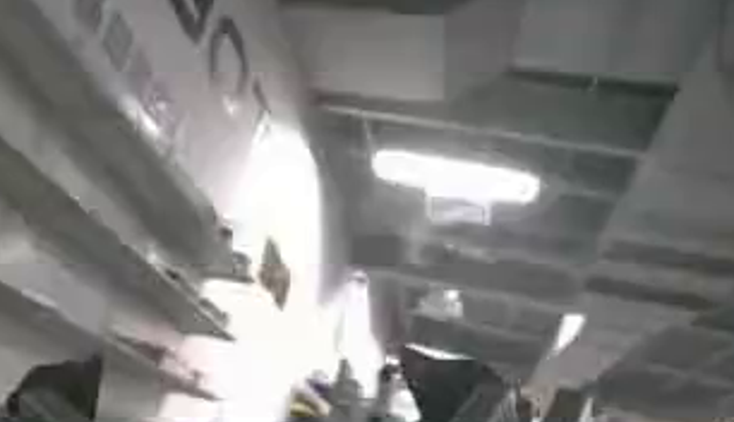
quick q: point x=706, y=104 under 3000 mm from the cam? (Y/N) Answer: N
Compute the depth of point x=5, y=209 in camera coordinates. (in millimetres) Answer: ~2477 mm
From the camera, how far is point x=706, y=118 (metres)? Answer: ~5.45 m
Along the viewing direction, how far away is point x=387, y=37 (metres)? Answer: ~5.26 m
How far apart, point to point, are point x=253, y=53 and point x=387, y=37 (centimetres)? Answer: ~107 cm
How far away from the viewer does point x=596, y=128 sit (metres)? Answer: ~6.14 m
